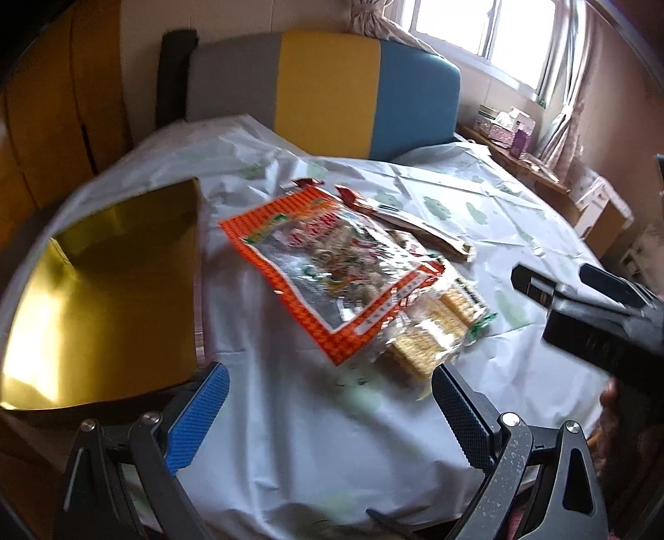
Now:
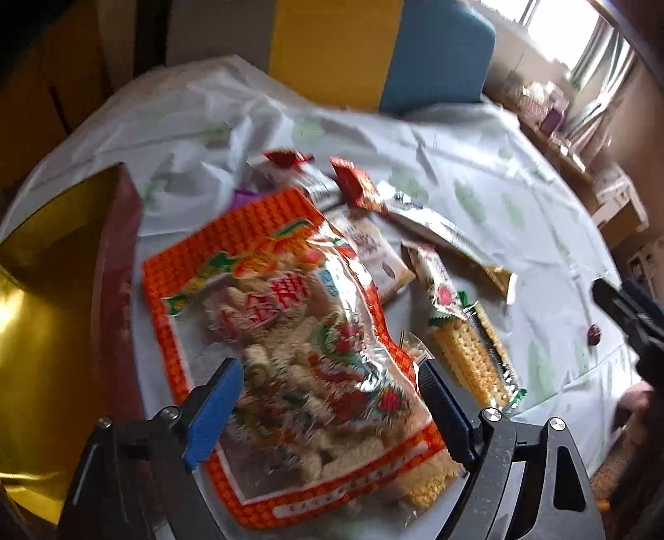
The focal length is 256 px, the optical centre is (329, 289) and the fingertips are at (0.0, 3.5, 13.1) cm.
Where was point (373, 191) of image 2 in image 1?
[364, 201]
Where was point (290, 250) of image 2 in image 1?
[323, 207]
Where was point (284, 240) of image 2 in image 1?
[316, 206]
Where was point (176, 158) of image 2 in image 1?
[225, 184]
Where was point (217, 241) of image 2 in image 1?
[274, 210]
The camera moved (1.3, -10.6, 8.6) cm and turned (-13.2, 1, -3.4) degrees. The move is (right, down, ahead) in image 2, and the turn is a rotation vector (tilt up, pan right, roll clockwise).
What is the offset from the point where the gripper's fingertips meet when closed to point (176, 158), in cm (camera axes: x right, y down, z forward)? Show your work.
In image 1: (225, 184)
Lens distortion: too large to triangulate
Depth by eye ≈ 21.8 cm
Right of the camera ≈ -16.9 cm
Down from the camera ≈ -14.6 cm
From the fingertips = (right, down, depth) − fingertips = (-16.9, -14.6, 21.8) − (0.0, 3.5, 13.1) = (-16.9, -18.1, 8.7) cm
Is that point where the fingertips would close? no
